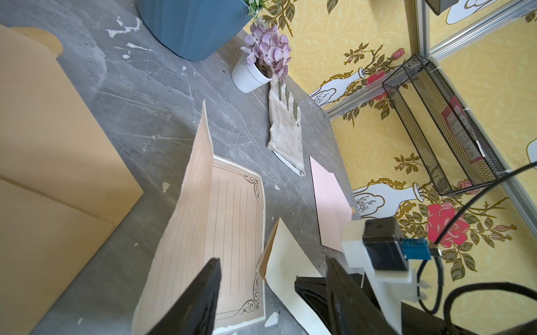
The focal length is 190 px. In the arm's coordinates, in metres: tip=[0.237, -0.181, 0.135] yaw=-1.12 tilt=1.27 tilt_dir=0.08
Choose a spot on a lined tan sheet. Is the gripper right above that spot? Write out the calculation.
Lined tan sheet: at (217, 221)
Going straight down, the gripper lands at: (158, 284)
Gap right in the picture ≈ 0.046 m
Gap up in the picture ≈ 0.065 m
Picture right, in the arm's axes = (cos(yaw), sin(yaw)) = (cos(-1.12), sin(-1.12)) = (0.436, -0.900)
Picture up, in the arm's axes = (-sin(yaw), cos(yaw)) = (0.900, 0.436)
Move = gap right × picture right + gap up × picture up = 0.046 × (0.436, -0.900) + 0.065 × (0.900, 0.436) = (0.079, -0.013) m
New position = tip + move = (0.237, -0.181) + (0.079, -0.013) = (0.316, -0.194) m
Length of the move = √(0.079² + (-0.013)²) = 0.080 m
Lined up (within 0.02 m)? 0.080 ≥ 0.02, so no
